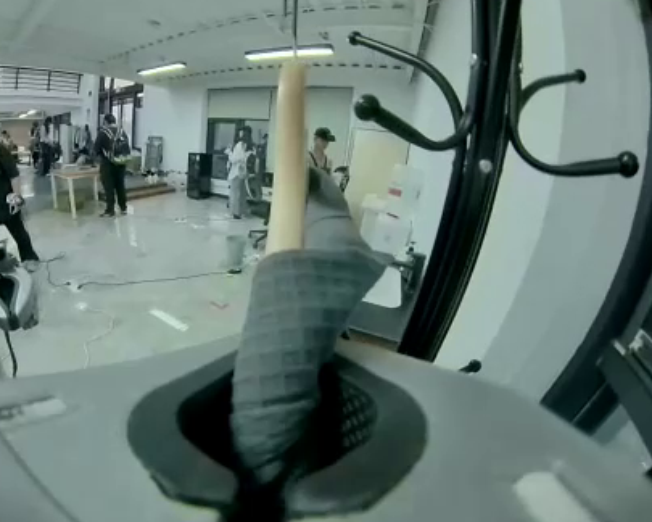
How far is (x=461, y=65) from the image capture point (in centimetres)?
95.7

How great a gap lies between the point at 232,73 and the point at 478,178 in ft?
16.362

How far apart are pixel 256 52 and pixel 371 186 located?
2.474 metres

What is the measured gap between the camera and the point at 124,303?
1615mm

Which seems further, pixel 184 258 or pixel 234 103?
pixel 234 103

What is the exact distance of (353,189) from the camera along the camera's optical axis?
11.928 feet

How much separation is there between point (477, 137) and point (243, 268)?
259.2 centimetres

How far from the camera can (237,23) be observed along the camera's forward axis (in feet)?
6.443

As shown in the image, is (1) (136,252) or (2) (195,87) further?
(2) (195,87)

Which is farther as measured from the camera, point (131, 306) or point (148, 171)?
point (148, 171)

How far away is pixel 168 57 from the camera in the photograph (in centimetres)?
257.2

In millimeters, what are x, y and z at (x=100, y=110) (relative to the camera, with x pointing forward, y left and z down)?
(3320, 5012, -3155)

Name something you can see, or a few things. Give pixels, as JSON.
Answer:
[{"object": "cloth", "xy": [285, 311]}, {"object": "wooden bar", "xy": [285, 158]}]

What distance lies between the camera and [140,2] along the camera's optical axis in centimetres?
115.6

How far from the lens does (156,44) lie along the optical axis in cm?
220.2

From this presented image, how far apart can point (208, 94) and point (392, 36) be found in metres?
3.494

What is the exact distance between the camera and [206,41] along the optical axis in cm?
218.5

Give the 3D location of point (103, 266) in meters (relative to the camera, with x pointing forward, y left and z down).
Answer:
(1.901, 2.225, 0.172)
